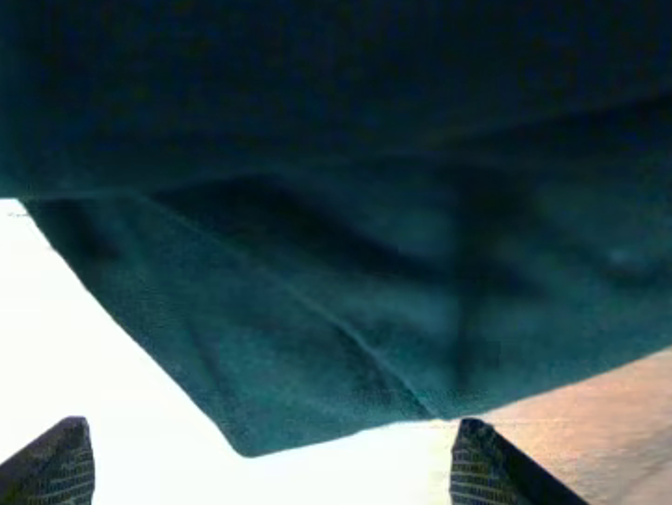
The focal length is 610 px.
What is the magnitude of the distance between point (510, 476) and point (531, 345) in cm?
4.9

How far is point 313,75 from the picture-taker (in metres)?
0.095

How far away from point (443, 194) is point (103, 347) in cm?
7.0

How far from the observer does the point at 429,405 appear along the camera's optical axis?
125 millimetres

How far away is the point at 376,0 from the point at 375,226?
3.7 cm

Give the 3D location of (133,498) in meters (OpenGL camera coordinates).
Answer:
(-0.046, -0.056, -0.134)

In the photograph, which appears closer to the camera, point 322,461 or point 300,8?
point 300,8

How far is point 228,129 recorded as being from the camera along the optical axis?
0.316ft

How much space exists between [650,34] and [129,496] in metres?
0.136

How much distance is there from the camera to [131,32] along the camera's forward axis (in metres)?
0.089

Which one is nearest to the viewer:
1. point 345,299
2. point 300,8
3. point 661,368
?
point 300,8

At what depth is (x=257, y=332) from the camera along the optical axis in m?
0.114

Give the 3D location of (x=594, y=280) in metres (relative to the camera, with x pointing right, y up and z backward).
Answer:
(0.047, -0.005, -0.117)

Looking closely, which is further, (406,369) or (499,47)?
(406,369)

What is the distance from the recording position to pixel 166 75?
92 mm

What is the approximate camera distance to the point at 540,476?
0.077 metres

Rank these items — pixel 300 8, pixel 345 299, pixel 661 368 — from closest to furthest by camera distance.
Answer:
pixel 300 8
pixel 345 299
pixel 661 368

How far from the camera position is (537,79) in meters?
0.100

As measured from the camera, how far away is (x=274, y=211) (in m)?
0.105

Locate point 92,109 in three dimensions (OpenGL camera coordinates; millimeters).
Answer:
(-39, 23, -93)

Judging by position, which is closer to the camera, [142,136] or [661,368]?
[142,136]

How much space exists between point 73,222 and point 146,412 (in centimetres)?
4.5

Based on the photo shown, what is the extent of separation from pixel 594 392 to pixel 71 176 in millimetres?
113
